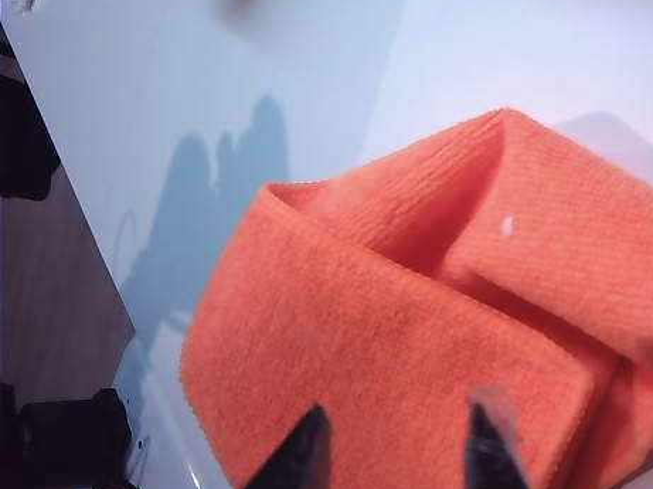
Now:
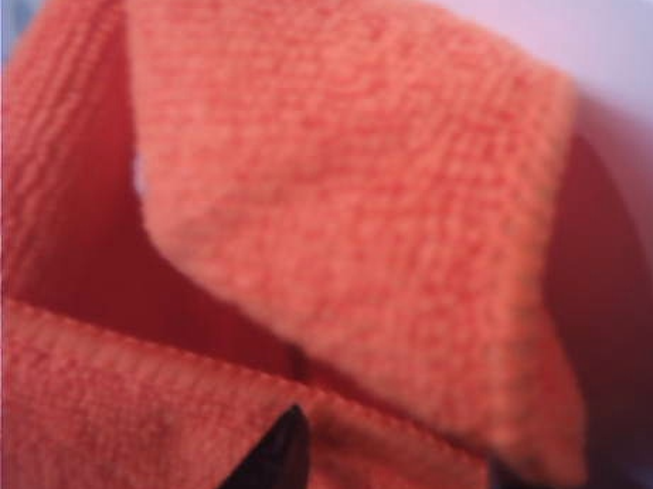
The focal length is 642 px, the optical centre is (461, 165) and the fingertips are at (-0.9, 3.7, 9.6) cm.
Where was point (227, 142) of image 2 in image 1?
[571, 218]
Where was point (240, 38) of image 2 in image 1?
[574, 177]
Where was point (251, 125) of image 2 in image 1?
[582, 213]
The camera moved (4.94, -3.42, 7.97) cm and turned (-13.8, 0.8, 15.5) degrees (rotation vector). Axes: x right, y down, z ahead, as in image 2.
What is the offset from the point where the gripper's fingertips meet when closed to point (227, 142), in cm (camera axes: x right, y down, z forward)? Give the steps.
Same point in image 1: (571, 218)
Lens distortion: small
With the camera's turn undone = (571, 218) rotated by (13.8, -0.8, -15.5) degrees = (553, 34)
Disparity in x = 553 - 227 = 326 px
Pixels from centre = 553 - 461 = 92 px
Depth = (focal length × move right - pixels from centre × move ahead) / disparity = (642 × 4.94 - 92 × 7.97) / 326 = (3171.48 - 733.24) / 326 = 2438.24 / 326 = 7.5 cm
Right of the camera = (x - centre x) × depth / focal length = (227 - 461) × 7.5 / 642 = -2.7 cm
Down from the camera = (y - centre y) × depth / focal length = (142 - 165) × 7.5 / 642 = -0.3 cm
From the fingertips = (right, down, depth) - fingertips = (-2.7, -0.3, 7.5) - (-0.9, 3.7, 9.6) = (-1.8, -4.0, -2.1) cm
Between the fingers? no
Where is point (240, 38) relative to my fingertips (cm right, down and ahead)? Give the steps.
Same point in image 1: (574, 177)
Lens distortion: small
With the camera's turn undone = (574, 177) rotated by (13.8, -0.8, -15.5) degrees = (546, -9)
Disparity in x = 546 - 240 = 306 px
Pixels from centre = 546 - 461 = 85 px
Depth = (focal length × move right - pixels from centre × move ahead) / disparity = (642 × 4.94 - 85 × 7.97) / 306 = (3171.48 - 677.45) / 306 = 2494.03 / 306 = 8.2 cm
Right of the camera = (x - centre x) × depth / focal length = (240 - 461) × 8.2 / 642 = -2.8 cm
Down from the camera = (y - centre y) × depth / focal length = (38 - 165) × 8.2 / 642 = -1.6 cm
From the fingertips = (right, down, depth) - fingertips = (-2.8, -1.6, 8.2) - (-0.9, 3.7, 9.6) = (-1.9, -5.3, -1.4) cm
Between the fingers? no
